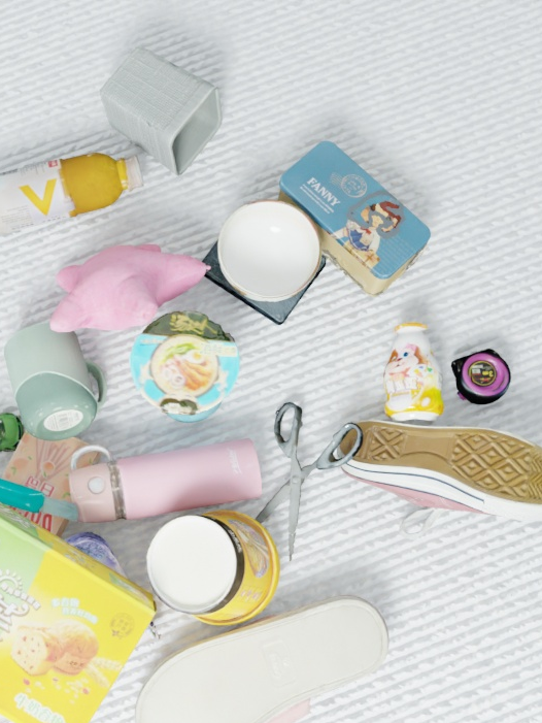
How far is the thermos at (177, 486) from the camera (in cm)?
100.3
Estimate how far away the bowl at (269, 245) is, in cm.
104.7
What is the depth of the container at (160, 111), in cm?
110.2
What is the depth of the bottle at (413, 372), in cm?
102.6
